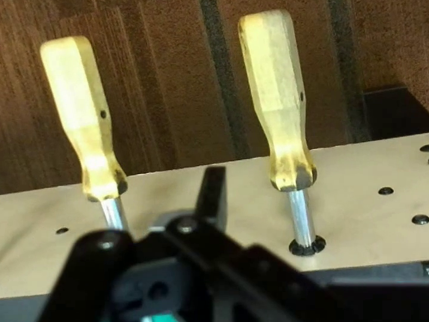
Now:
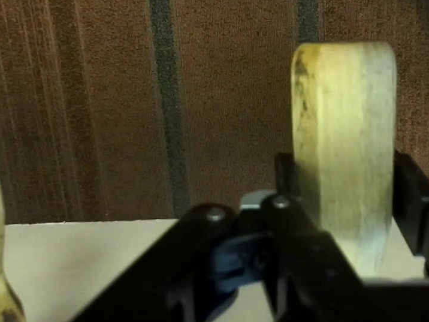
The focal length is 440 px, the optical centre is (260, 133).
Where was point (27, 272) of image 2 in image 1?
[128, 199]
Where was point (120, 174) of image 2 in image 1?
[195, 158]
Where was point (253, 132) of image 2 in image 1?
hidden
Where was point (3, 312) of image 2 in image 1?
[116, 170]
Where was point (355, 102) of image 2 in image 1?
[262, 29]
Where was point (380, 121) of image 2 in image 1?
[277, 37]
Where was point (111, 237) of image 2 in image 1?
[181, 176]
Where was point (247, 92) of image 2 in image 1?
hidden
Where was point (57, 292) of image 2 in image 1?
[148, 206]
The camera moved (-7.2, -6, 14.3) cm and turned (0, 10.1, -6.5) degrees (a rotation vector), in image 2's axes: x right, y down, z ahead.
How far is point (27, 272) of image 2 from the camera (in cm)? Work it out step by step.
Match in image 1: (128, 199)
Lens distortion: small
With the camera's turn undone = (128, 199) rotated by (0, -10.1, 6.5) degrees = (31, 183)
Shift in y = 183 − 272 = -89 px
Pixels from centre = 183 − 133 = 50 px
Depth = (focal length × move down − pixels from centre × move ahead) ÷ shift = (440 × (-6) − 50 × 14.3) ÷ (-89) = (-2640 − 715) ÷ (-89) = -3355 ÷ (-89) = 37.7 cm
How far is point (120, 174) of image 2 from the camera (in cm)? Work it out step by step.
Match in image 1: (195, 158)
Lens distortion: small
With the camera's turn undone = (195, 158) rotated by (0, -10.1, 6.5) degrees = (110, 147)
Shift in y = 147 − 174 = -27 px
Pixels from centre = 147 − 133 = 14 px
Depth = (focal length × move down − pixels from centre × move ahead) ÷ shift = (440 × (-6) − 14 × 14.3) ÷ (-27) = (-2640 − 200.2) ÷ (-27) = -2840.2 ÷ (-27) = 105.2 cm
